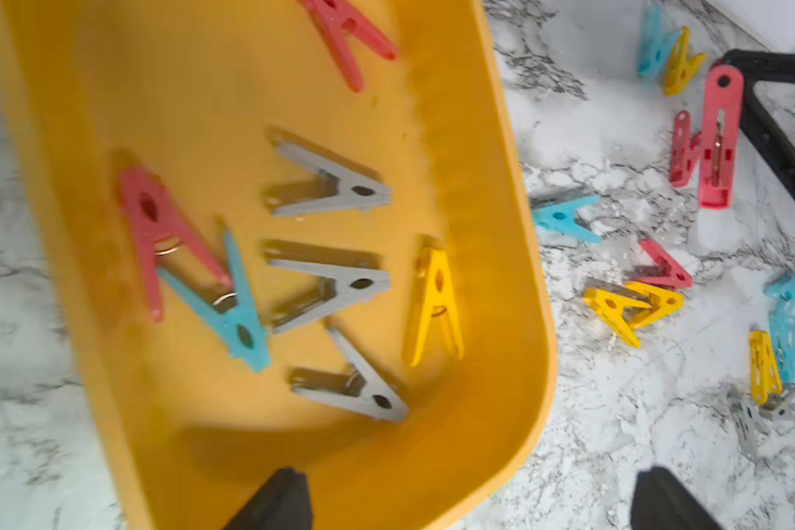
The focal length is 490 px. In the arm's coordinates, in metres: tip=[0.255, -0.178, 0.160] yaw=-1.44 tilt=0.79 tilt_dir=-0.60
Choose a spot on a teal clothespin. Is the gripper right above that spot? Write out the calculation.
Teal clothespin: at (234, 326)
Spot straight below the gripper: (275, 361)
Error right in the picture ≈ -0.018 m
Error up in the picture ≈ 0.015 m
Picture right, in the arm's axes = (cos(yaw), sin(yaw)) = (cos(-1.44), sin(-1.44)) = (0.130, -0.991)
Picture up, in the arm's axes = (-sin(yaw), cos(yaw)) = (0.991, 0.130)
Move = error right × picture right + error up × picture up = -0.018 × (0.130, -0.991) + 0.015 × (0.991, 0.130) = (0.013, 0.020) m
New position = tip + move = (0.255, -0.178) + (0.013, 0.020) = (0.268, -0.158) m
Length of the move = √(0.013² + 0.020²) = 0.024 m
Lined up (within 0.02 m)? 0.024 ≥ 0.02, so no
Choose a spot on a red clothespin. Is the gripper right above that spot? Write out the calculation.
Red clothespin: at (337, 17)
Spot straight below the gripper: (275, 361)
Error right in the picture ≈ 0.021 m
Error up in the picture ≈ 0.145 m
Picture right, in the arm's axes = (cos(yaw), sin(yaw)) = (cos(-1.44), sin(-1.44)) = (0.130, -0.991)
Picture up, in the arm's axes = (-sin(yaw), cos(yaw)) = (0.991, 0.130)
Move = error right × picture right + error up × picture up = 0.021 × (0.130, -0.991) + 0.145 × (0.991, 0.130) = (0.146, -0.002) m
New position = tip + move = (0.255, -0.178) + (0.146, -0.002) = (0.401, -0.180) m
Length of the move = √(0.146² + (-0.002)²) = 0.146 m
Lined up (within 0.02 m)? 0.146 ≥ 0.02, so no
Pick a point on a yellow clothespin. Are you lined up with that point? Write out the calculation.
Yellow clothespin: at (606, 305)
Spot straight below the gripper: (275, 361)
Error right in the picture ≈ 0.197 m
Error up in the picture ≈ 0.012 m
Picture right, in the arm's axes = (cos(yaw), sin(yaw)) = (cos(-1.44), sin(-1.44)) = (0.130, -0.991)
Picture up, in the arm's axes = (-sin(yaw), cos(yaw)) = (0.991, 0.130)
Move = error right × picture right + error up × picture up = 0.197 × (0.130, -0.991) + 0.012 × (0.991, 0.130) = (0.038, -0.194) m
New position = tip + move = (0.255, -0.178) + (0.038, -0.194) = (0.293, -0.372) m
Length of the move = √(0.038² + (-0.194)²) = 0.198 m
Lined up (within 0.02 m)? 0.198 ≥ 0.02, so no
